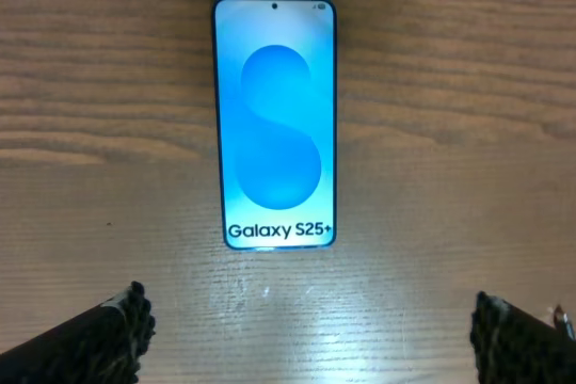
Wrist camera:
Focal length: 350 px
### Determine how far the end effector tips are from the phone seen at <274, 36>.
Roughly 17.2 cm

